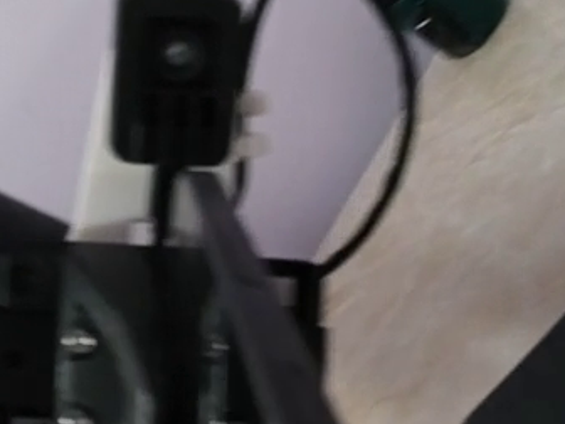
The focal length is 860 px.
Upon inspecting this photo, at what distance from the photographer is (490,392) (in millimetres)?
455

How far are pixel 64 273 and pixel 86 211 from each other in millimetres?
37

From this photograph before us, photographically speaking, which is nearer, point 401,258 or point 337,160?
point 401,258

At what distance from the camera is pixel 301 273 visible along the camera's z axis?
0.264 meters

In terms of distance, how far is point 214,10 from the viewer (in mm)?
226

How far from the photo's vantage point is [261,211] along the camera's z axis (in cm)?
84.2

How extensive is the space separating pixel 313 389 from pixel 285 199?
753mm

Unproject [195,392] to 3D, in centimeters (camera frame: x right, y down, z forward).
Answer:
(-1.7, 3.7, 17.0)

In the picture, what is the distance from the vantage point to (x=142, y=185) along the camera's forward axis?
0.250m

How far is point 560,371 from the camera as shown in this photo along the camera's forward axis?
416mm

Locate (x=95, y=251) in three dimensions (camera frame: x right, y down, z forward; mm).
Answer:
(-49, 10, 221)

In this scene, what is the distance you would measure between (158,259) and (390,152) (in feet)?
1.978

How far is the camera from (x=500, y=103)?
2.199 feet

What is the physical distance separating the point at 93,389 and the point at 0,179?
0.595 meters

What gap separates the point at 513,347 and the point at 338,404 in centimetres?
17.2

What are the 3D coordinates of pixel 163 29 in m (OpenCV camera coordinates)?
(-0.031, -0.049, 0.225)

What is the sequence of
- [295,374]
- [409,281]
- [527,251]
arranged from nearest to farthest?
[295,374] < [527,251] < [409,281]

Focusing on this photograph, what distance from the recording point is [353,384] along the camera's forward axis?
0.607m

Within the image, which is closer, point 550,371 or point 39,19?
point 550,371

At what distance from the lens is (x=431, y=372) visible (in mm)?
531

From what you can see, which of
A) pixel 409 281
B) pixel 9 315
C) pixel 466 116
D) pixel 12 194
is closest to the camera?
pixel 9 315

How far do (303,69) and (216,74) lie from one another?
62.9 centimetres

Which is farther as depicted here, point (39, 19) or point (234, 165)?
point (39, 19)
